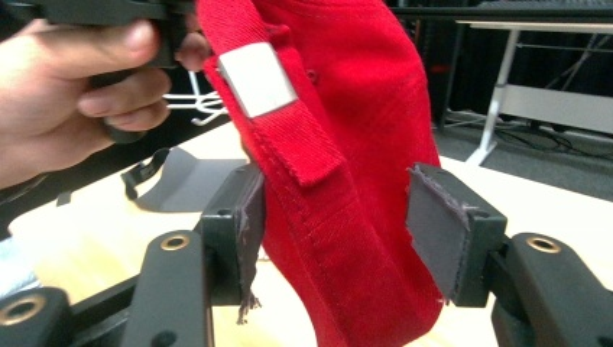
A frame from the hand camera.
As the crow flies, the pale label at 258,78 to the cap at 347,145 is 2.1in.
Looking through the camera, pixel 372,276 is about 5.4in away.
The distance between the lens and the cap at 347,145 is 5.8in.
Seen from the camera, pixel 255,182 lies at a depth of 3.4in.
Of pixel 505,86 and the pale label at 258,78, the lower depth value goes to the pale label at 258,78.
The depth of pixel 116,109 is 7.0in.
The z-distance from the camera to pixel 100,99 is 6.8in.
From where the picture was taken, pixel 255,133 is about 4.7in away.
